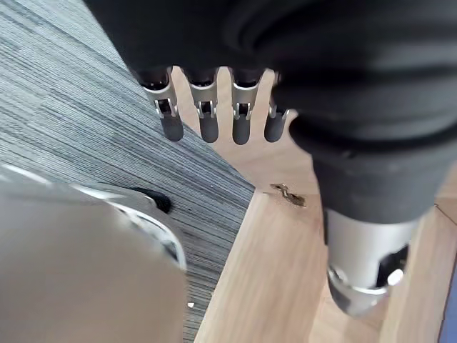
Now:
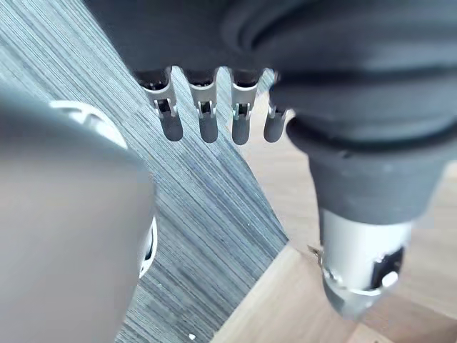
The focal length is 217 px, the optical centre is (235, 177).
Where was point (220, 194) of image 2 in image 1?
[171, 166]
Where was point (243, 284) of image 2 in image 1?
[224, 241]
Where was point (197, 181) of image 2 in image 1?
[141, 160]
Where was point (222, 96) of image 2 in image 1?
hidden
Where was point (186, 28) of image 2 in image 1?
on the gripper
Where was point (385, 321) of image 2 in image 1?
hidden
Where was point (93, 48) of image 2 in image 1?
out of view
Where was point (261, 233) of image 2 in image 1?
[227, 190]
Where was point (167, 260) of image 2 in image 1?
hidden
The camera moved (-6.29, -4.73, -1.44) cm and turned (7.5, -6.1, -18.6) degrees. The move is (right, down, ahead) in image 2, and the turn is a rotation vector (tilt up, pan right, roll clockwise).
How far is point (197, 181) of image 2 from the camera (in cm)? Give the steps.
In image 1: (141, 160)
Lens distortion: small
Without the rotation = (141, 160) rotated by (-7.5, 6.1, 18.6) degrees = (173, 164)
Disparity in x = 173 - 197 = -24 px
Pixels from centre = 173 - 235 = -62 px
Depth = (focal length × move right - pixels from centre × move ahead) / disparity = (217 × (-6.29) - (-62) × (-1.44)) / (-24) = (-1364.93 - 89.28) / (-24) = -1454.21 / (-24) = 60.6 cm
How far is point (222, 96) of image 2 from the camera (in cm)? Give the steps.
In image 1: hidden, so can't triangulate
Estimated depth ≈ 64.9 cm
